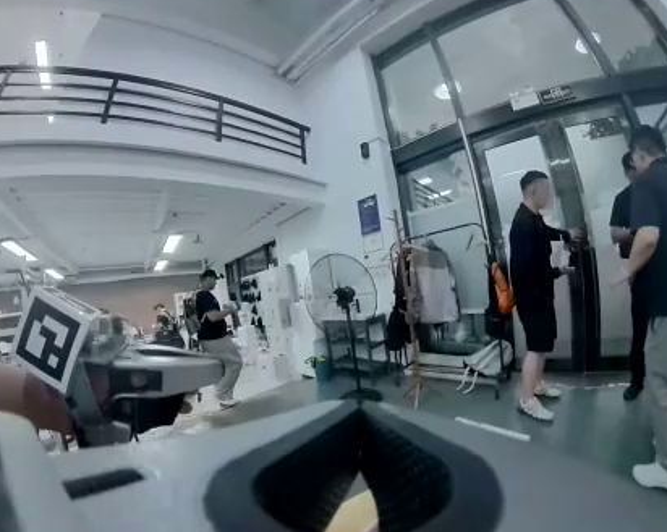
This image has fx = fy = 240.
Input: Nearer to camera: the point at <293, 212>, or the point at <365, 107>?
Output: point at <365, 107>
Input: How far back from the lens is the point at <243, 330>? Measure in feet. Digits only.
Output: 16.2
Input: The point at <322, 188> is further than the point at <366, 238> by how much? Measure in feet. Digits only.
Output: 1.7
